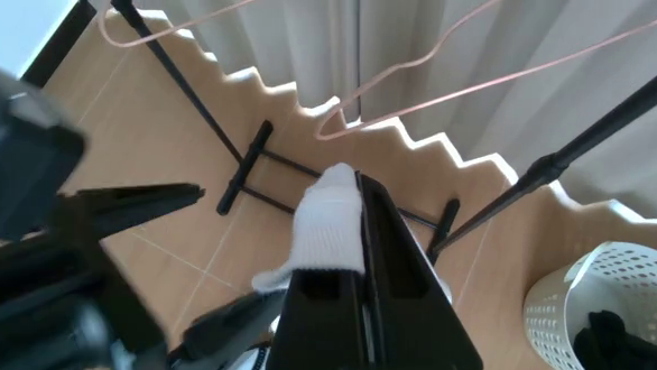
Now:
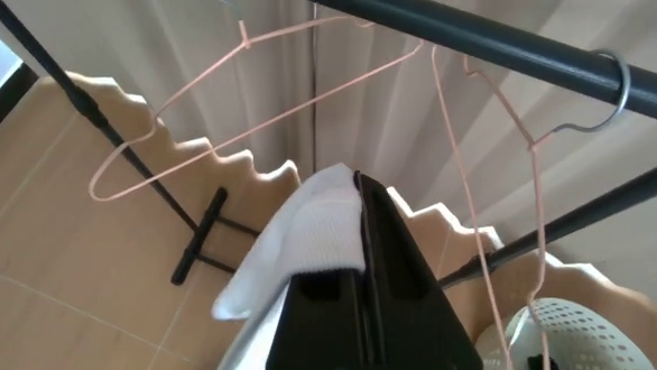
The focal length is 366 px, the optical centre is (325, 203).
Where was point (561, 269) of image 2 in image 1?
[640, 224]
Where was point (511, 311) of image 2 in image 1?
[574, 258]
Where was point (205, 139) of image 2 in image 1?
[253, 69]
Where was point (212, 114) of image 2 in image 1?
[258, 40]
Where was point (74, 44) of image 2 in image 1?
out of view
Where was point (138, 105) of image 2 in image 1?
[187, 41]
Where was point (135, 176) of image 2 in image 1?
[188, 107]
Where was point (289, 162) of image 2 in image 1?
[335, 98]
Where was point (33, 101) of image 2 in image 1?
[92, 35]
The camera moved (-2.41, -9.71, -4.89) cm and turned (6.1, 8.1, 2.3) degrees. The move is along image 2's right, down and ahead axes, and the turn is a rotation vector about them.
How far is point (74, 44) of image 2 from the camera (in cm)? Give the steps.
In image 1: out of view, so can't triangulate
Depth by eye ≈ 130.8 cm
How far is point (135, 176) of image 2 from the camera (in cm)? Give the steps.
In image 1: (188, 107)
Lens distortion: small
Corrected for the turn = (188, 107) rotated by (-6.1, -8.1, -2.3) degrees = (126, 150)
Parallax in y = 150 − 176 = -26 px
Pixels from centre = 150 − 203 = -53 px
Depth = (focal length × move down − pixels from centre × move ahead) ÷ parallax = (366 × (-9.71) − (-53) × (-4.89)) ÷ (-26) = (-3553.86 − 259.17) ÷ (-26) = -3813.03 ÷ (-26) = 146.7 cm
